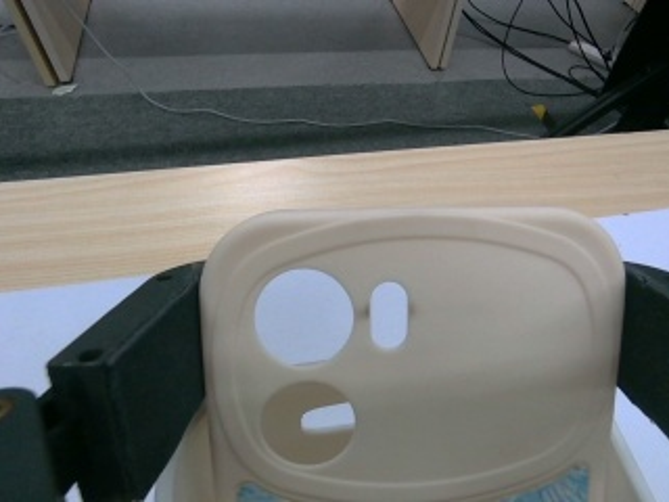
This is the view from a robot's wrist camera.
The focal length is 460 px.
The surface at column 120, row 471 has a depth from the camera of 6.4 centimetres.
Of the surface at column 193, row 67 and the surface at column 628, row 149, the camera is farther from the surface at column 193, row 67.
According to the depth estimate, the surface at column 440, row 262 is 7.9 centimetres from the camera.
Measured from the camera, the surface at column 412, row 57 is 162.6 centimetres away.
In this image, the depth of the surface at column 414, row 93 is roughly 149.0 centimetres.
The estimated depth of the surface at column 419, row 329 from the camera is 8.0 centimetres.
